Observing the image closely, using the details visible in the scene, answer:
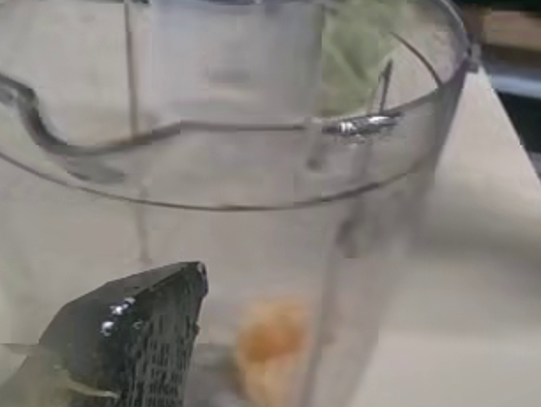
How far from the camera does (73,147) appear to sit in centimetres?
11.7

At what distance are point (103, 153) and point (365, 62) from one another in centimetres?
12.2

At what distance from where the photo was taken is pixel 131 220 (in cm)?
13.0

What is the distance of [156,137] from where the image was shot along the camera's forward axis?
0.117m

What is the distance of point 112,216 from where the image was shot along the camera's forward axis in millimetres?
129

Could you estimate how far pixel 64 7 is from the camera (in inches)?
8.31

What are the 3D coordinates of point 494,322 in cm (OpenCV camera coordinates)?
(11.3, 6.1, 34.0)

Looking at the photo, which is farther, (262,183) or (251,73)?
(251,73)

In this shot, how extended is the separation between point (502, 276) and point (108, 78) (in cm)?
23.9

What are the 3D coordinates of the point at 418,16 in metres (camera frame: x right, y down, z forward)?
(0.042, -0.053, 0.196)

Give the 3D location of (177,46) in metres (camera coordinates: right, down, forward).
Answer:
(-0.030, -0.052, 0.239)

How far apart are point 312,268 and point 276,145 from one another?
3.8 cm

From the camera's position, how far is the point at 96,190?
0.406 feet

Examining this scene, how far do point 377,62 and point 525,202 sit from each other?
262 mm

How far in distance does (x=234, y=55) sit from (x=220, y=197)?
124 millimetres

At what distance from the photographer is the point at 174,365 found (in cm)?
8.7

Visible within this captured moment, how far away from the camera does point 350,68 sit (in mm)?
225

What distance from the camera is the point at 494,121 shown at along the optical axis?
1.738 feet
